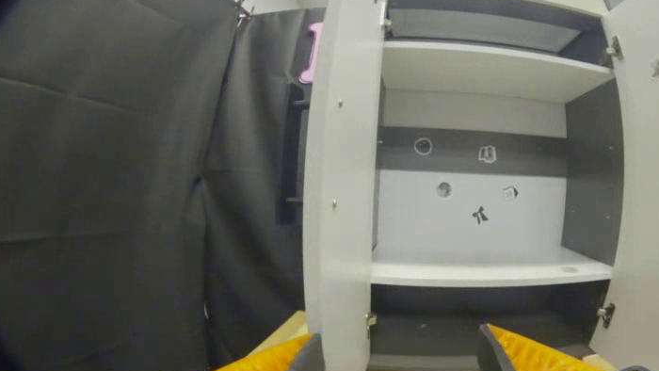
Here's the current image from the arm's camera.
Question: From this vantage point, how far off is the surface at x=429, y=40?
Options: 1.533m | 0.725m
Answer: 0.725m

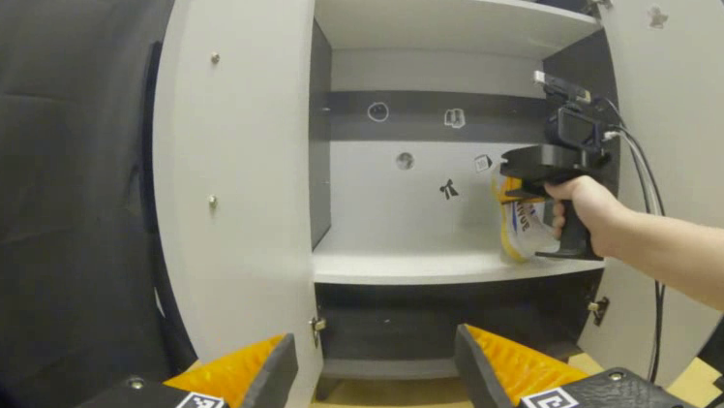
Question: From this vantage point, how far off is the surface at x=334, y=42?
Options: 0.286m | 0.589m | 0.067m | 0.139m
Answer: 0.589m

